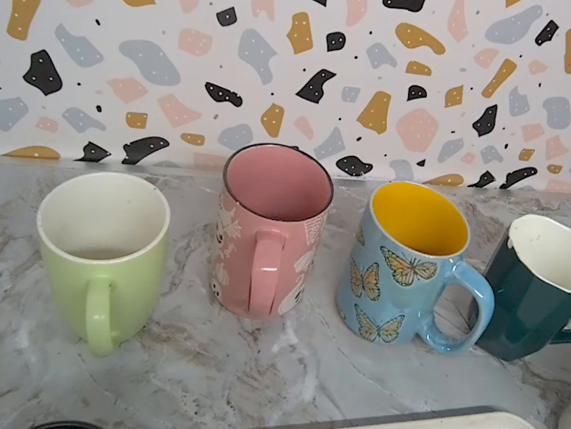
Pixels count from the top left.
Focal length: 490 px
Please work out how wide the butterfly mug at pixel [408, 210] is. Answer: 114mm
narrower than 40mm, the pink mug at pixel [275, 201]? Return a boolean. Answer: false
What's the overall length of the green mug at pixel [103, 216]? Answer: 126mm
